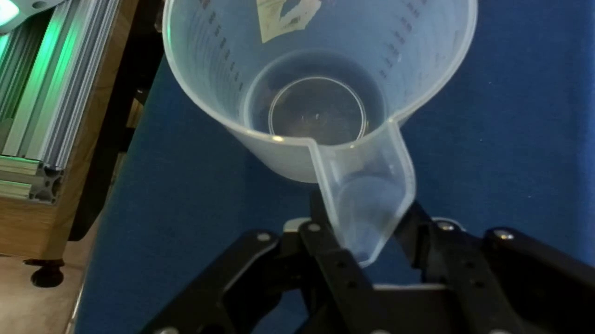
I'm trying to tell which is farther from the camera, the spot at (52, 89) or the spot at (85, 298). The spot at (52, 89).
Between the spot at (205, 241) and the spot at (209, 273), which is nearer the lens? The spot at (209, 273).
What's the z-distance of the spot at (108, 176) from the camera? ~0.412 m.
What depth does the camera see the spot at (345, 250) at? ~0.104 m.
